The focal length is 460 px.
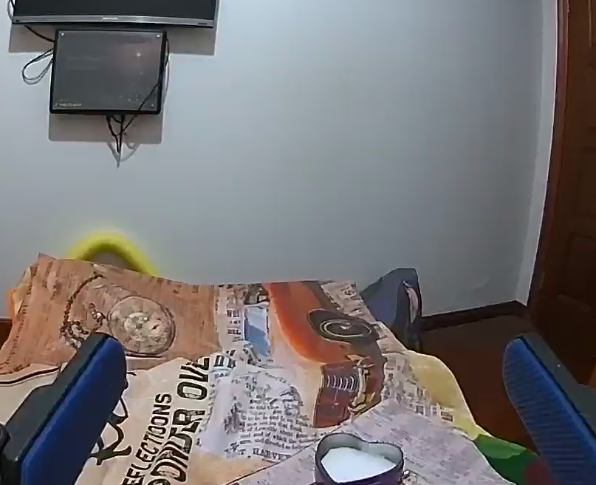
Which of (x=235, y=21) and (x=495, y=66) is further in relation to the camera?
(x=495, y=66)

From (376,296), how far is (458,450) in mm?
1281

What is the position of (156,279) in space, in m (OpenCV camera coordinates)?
(-0.348, 0.093, 1.080)

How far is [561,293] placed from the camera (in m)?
2.02

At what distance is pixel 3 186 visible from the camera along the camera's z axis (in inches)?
53.63

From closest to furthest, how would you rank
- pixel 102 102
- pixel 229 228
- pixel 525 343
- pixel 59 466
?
pixel 59 466 → pixel 525 343 → pixel 102 102 → pixel 229 228

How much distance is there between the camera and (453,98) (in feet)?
6.10

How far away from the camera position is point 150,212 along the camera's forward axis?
1.57 m

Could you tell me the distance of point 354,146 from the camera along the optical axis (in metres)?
1.76

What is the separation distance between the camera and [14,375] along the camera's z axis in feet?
2.06

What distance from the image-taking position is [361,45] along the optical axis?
1656 mm

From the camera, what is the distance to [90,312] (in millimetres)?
764

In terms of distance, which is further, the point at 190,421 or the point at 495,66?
the point at 495,66

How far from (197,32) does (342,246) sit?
1011mm

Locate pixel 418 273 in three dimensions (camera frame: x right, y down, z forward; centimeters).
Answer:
(55.2, 14.5, 204.1)

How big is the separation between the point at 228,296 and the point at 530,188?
180.7 cm

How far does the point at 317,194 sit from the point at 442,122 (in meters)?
0.66

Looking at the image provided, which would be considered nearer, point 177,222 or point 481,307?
point 177,222

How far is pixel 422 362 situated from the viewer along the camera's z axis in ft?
2.70

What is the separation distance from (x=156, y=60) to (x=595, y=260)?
2.04 metres

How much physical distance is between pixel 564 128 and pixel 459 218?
0.73 metres

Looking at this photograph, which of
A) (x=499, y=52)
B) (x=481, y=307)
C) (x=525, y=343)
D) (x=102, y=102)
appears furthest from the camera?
(x=481, y=307)

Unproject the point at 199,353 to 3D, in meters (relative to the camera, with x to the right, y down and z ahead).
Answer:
(-0.176, 0.198, 0.781)
